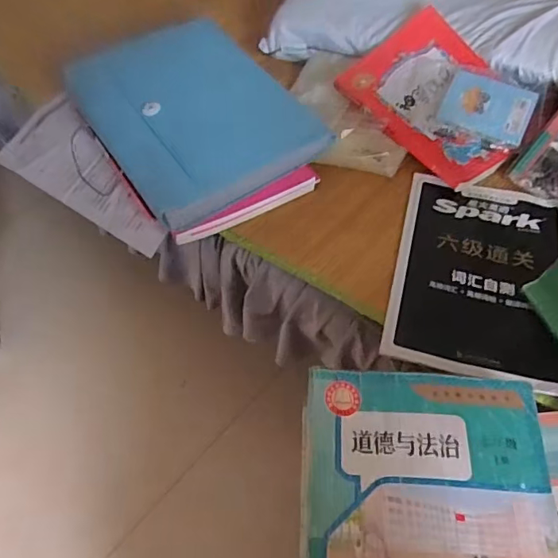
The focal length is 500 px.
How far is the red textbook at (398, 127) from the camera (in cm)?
65.3
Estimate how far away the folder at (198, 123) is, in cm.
65.0
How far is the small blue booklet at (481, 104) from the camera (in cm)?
64.4
